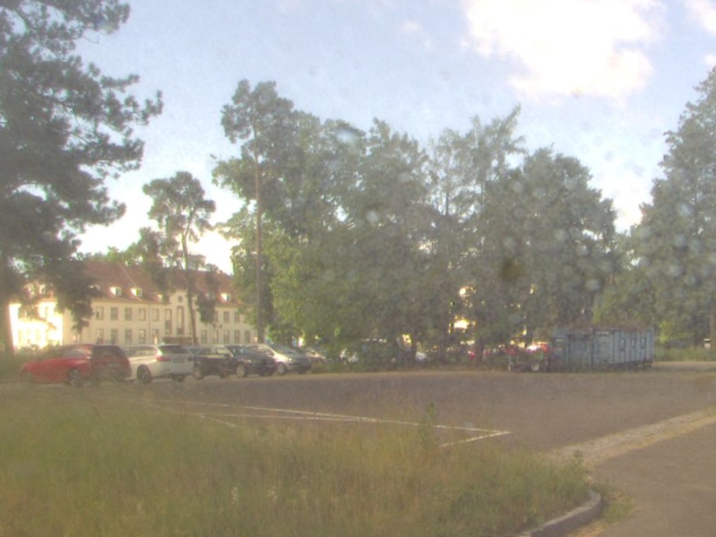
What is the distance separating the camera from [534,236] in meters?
34.4

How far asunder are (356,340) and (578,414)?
75.1 feet

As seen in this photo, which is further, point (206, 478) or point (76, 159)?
point (76, 159)

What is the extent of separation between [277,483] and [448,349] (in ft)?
101

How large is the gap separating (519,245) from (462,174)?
13.5ft

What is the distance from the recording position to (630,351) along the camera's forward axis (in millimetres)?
34654

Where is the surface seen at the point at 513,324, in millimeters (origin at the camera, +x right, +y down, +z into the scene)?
(6294, 2154, 32949)

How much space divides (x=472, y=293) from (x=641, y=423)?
2052 centimetres

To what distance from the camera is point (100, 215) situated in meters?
24.5

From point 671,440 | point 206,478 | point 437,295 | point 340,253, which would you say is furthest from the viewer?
point 340,253

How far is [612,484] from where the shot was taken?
26.9ft

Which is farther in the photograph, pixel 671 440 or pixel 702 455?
pixel 671 440

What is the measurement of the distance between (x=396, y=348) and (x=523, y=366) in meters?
5.39

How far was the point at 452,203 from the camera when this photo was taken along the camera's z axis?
33.4 m

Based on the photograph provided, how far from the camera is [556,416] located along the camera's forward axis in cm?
1553

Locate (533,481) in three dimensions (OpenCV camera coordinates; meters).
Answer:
(1.61, 1.88, 7.42)

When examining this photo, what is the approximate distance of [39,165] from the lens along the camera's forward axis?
79.0 feet

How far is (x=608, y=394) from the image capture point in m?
20.9

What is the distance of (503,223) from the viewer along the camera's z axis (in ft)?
107

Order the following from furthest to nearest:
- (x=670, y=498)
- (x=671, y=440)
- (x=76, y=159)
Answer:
(x=76, y=159), (x=671, y=440), (x=670, y=498)

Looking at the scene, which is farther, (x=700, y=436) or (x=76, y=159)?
(x=76, y=159)

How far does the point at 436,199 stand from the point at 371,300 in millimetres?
7018

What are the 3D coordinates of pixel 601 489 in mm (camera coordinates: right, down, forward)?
(2528, 2209, 8317)
